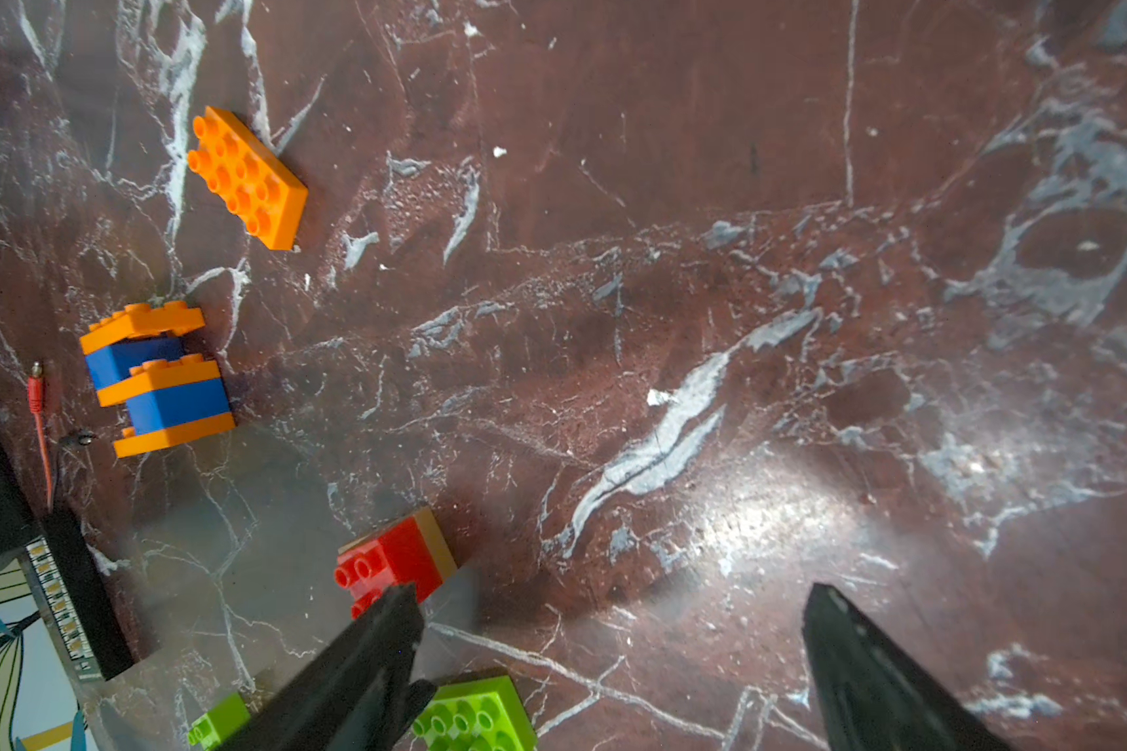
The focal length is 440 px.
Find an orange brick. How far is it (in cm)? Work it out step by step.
Position in the image: (262, 193)
Endpoints: (193, 125), (296, 229)
Size in pixels = sqrt((296 - 193)^2 + (229 - 125)^2) = 146 px
True size ≈ 6.6 cm
Distance from the camera = focal length * true size / size in pixels = 440 * 6.6 / 146 = 19.9 cm
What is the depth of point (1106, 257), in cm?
10.3
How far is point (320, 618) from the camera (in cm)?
26.2
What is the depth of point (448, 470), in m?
0.20
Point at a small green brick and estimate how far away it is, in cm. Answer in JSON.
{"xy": [472, 720], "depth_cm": 20.5}
